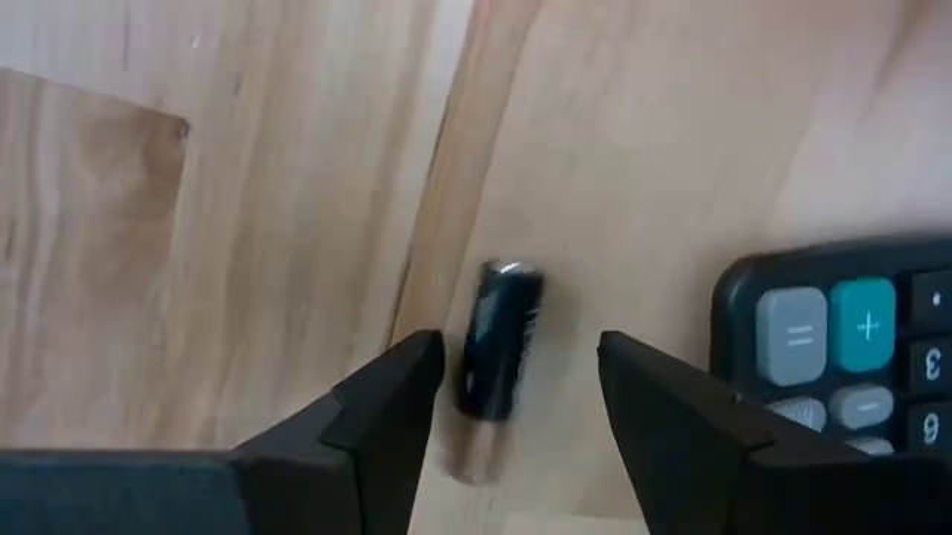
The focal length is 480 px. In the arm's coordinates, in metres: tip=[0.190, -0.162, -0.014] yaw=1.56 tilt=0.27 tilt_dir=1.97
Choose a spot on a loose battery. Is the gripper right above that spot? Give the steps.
Loose battery: at (499, 341)
Going straight down, the gripper lands at: (523, 355)
Gap right in the picture ≈ -0.007 m
Gap up in the picture ≈ 0.007 m
Picture right, in the arm's axes = (cos(yaw), sin(yaw)) = (cos(1.56), sin(1.56)) = (0.011, 1.000)
Picture up, in the arm's axes = (-sin(yaw), cos(yaw)) = (-1.000, 0.011)
Move = gap right * picture right + gap up * picture up = -0.007 * (0.011, 1.000) + 0.007 * (-1.000, 0.011) = (-0.007, -0.007) m
New position = tip + move = (0.190, -0.162) + (-0.007, -0.007) = (0.183, -0.169) m
Distance to move = sqrt((-0.007)^2 + (-0.007)^2) = 0.010 m
Lined up (within 0.02 m)? 0.010 < 0.02, so yes
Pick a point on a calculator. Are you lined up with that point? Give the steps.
Calculator: at (841, 342)
Going straight down, the gripper lands at: (523, 355)
Gap right in the picture ≈ 0.072 m
Gap up in the picture ≈ 0.002 m
Picture right, in the arm's axes = (cos(yaw), sin(yaw)) = (cos(1.56), sin(1.56)) = (0.011, 1.000)
Picture up, in the arm's axes = (-sin(yaw), cos(yaw)) = (-1.000, 0.011)
Move = gap right * picture right + gap up * picture up = 0.072 * (0.011, 1.000) + 0.002 * (-1.000, 0.011) = (-0.001, 0.072) m
New position = tip + move = (0.190, -0.162) + (-0.001, 0.072) = (0.189, -0.090) m
Distance to move = sqrt((-0.001)^2 + 0.072^2) = 0.072 m
Lined up (within 0.02 m)? 0.072 >= 0.02, so no
